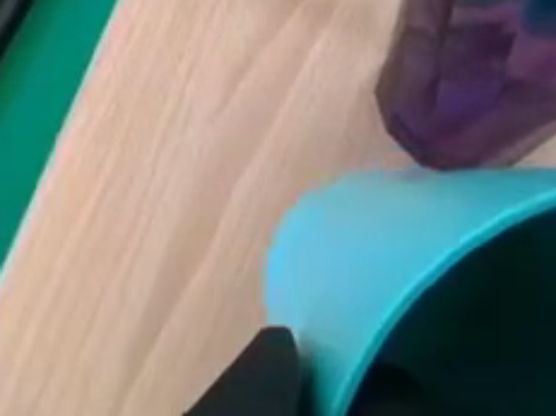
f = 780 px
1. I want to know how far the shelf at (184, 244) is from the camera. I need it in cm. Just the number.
25.9
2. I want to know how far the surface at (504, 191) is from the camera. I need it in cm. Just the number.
9.8
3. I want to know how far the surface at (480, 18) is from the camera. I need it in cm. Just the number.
20.5
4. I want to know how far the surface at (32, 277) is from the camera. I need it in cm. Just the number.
24.7
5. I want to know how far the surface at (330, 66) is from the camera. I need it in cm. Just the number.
29.4
